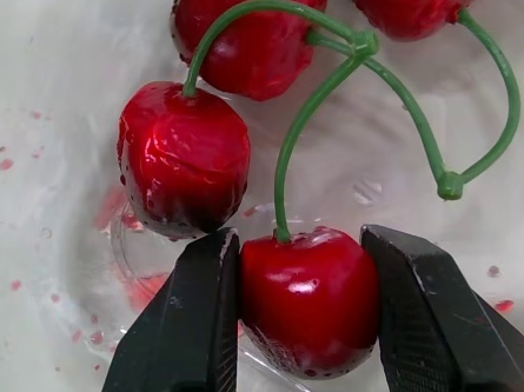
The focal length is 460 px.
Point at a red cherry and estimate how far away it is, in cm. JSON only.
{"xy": [183, 148], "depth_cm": 8.6}
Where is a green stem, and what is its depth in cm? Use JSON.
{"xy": [279, 5], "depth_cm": 8.1}
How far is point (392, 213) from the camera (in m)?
0.107
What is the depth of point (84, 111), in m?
0.128
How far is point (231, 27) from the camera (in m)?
0.085
